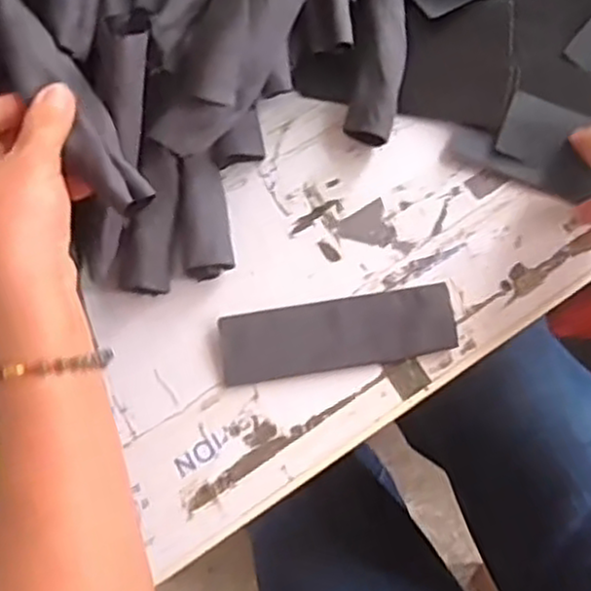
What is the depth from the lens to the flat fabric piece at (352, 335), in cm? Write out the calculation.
Edge pixels: (217, 354), (455, 318)
True size across the view ≈ 15.5 cm
Apparent size = √((455 - 217)² + (354 - 318)²) = 241 px
Focal length ≈ 730 px
Depth = focal length · true size / apparent size = 730 · 15.5 / 241 = 47.0 cm
